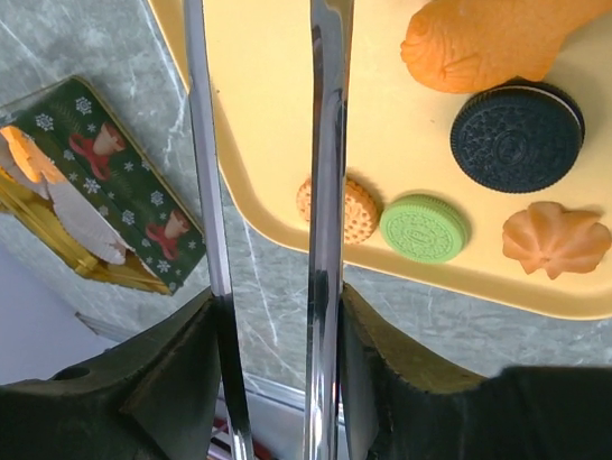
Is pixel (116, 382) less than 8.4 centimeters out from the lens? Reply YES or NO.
YES.

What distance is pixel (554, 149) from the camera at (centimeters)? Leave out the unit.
16.1

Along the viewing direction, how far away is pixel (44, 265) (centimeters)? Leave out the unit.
73.7

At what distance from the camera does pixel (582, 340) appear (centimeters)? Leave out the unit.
25.1

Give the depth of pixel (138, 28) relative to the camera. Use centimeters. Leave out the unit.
23.2

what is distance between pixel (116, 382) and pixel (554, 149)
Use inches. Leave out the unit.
6.3

